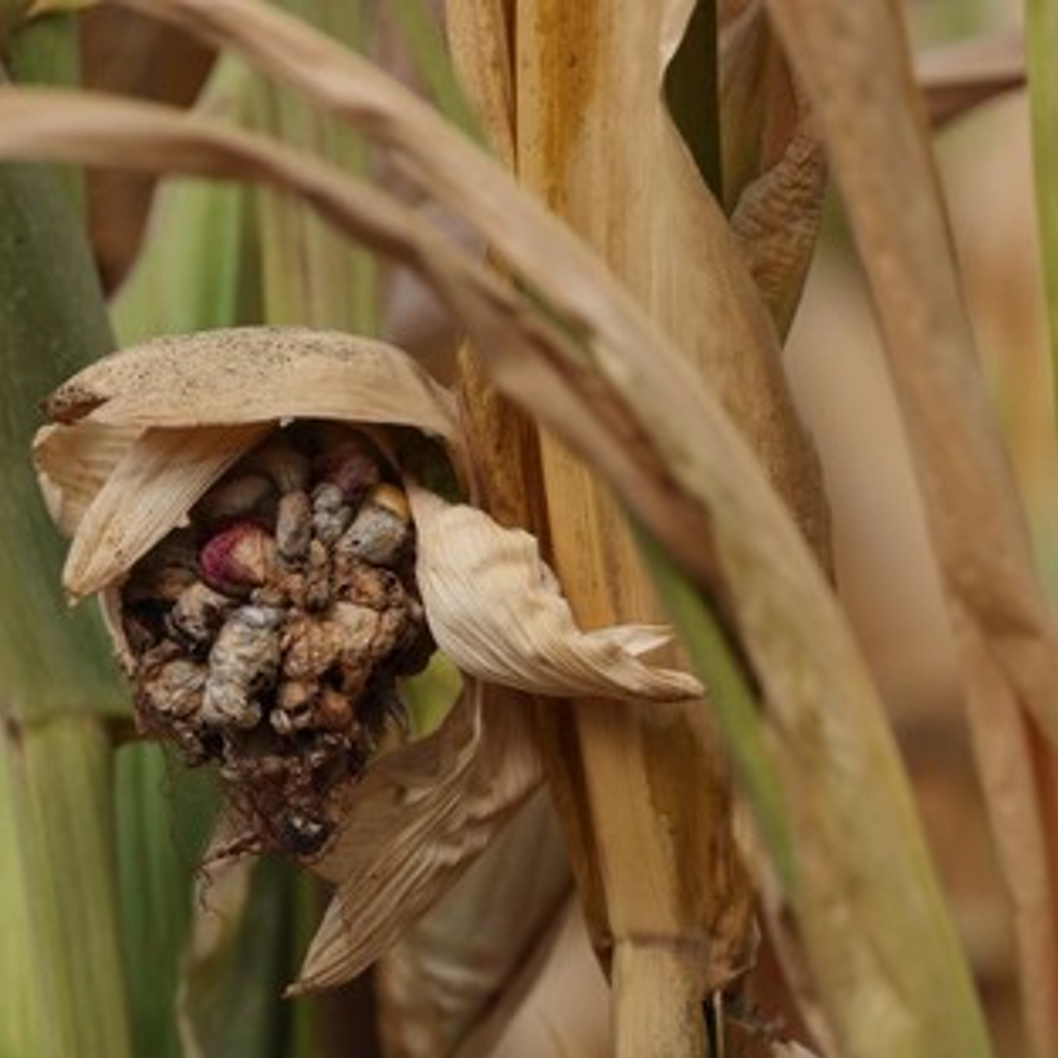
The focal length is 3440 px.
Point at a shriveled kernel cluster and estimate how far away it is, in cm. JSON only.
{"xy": [282, 630], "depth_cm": 53.0}
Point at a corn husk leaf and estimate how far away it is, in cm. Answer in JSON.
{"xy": [204, 427], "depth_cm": 53.4}
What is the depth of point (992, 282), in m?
0.68
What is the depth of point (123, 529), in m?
0.53
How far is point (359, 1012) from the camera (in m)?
0.72
